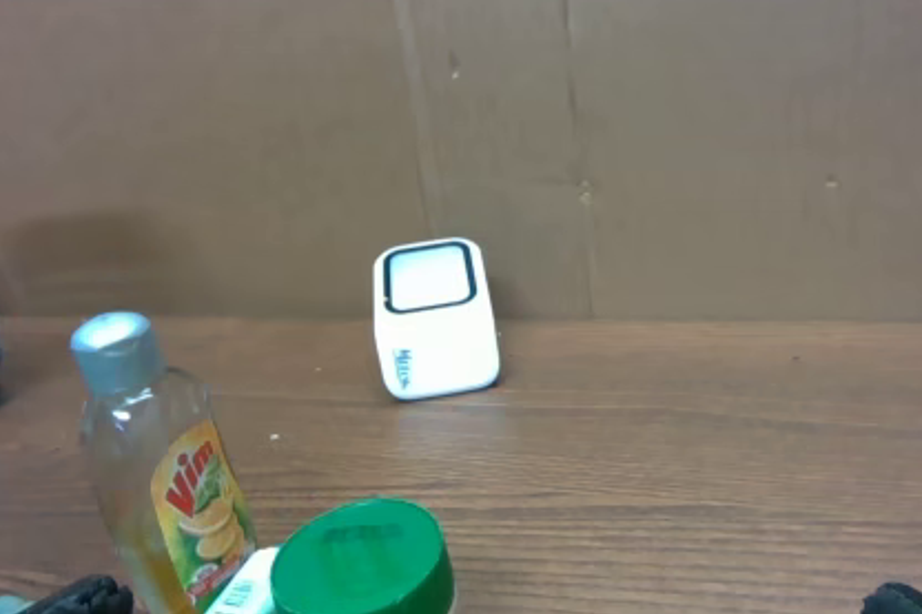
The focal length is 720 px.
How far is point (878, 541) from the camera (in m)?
0.358
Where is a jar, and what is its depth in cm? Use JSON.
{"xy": [362, 570], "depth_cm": 26.3}
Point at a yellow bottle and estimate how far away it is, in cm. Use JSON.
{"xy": [160, 471], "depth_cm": 30.5}
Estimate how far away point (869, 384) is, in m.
0.493
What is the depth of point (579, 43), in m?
0.558
